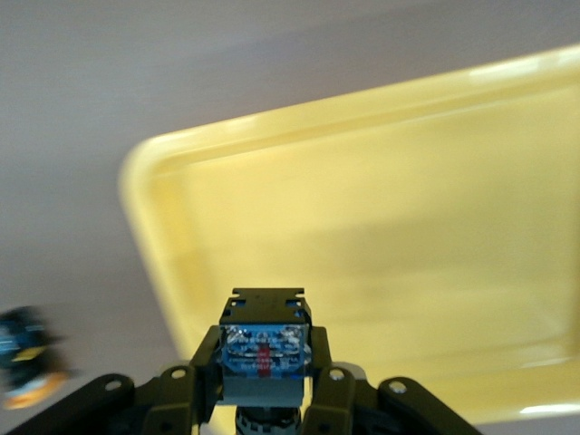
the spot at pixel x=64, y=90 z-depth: 23.5 centimetres.
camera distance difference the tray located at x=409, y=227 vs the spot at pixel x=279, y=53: 3.4 centimetres.
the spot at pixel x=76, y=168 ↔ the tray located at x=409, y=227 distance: 24.5 centimetres.
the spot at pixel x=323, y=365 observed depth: 12.4 centimetres.
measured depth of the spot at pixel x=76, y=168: 25.2 centimetres.
